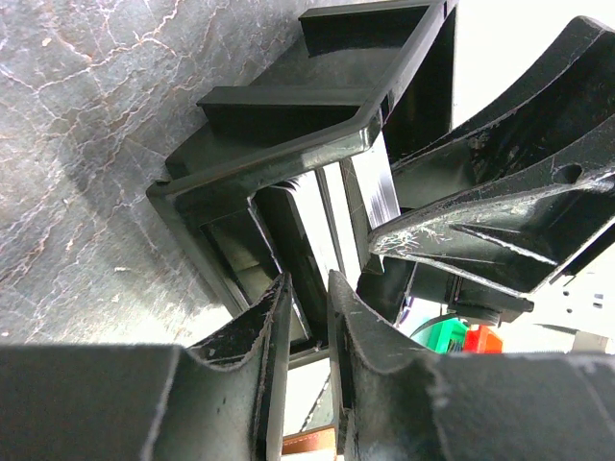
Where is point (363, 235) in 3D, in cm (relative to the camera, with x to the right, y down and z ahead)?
(2.3, 0.2, 17.1)

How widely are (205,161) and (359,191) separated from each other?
0.061 meters

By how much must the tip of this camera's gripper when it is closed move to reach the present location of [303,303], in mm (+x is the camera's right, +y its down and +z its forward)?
(-2, 12, 16)

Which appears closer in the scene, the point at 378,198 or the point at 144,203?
the point at 144,203

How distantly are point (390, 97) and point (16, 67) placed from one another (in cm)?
10.7

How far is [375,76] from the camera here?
14.3 cm

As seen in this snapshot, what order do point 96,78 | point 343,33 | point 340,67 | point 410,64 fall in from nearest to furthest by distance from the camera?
point 96,78 < point 410,64 < point 340,67 < point 343,33

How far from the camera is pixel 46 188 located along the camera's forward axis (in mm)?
109

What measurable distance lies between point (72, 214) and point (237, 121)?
0.226 ft

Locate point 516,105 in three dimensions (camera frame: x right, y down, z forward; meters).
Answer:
(0.093, -0.058, 0.170)

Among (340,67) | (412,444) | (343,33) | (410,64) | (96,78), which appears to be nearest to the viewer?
(412,444)

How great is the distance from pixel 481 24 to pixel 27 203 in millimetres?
624

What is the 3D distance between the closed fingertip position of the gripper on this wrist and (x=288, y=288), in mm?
24

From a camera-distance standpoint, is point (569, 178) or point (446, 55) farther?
point (446, 55)

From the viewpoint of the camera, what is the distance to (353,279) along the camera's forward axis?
175mm

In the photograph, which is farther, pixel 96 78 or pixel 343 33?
pixel 343 33

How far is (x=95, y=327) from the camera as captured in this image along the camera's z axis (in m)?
0.130

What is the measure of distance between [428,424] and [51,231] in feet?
0.397

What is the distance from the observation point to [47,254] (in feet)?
0.368

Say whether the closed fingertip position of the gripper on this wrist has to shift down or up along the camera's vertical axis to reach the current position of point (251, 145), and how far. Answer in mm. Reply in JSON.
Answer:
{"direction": "up", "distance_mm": 51}

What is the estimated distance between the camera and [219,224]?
0.430 feet

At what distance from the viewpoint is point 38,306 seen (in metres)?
0.112

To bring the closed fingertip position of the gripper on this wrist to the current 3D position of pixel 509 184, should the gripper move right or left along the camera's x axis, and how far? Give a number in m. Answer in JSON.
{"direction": "right", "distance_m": 0.080}

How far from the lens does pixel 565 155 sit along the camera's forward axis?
139 mm

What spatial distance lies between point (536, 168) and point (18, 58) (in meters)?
0.171

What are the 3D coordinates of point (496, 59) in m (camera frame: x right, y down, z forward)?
(0.279, -0.263, 0.569)

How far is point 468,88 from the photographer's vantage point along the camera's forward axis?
613mm
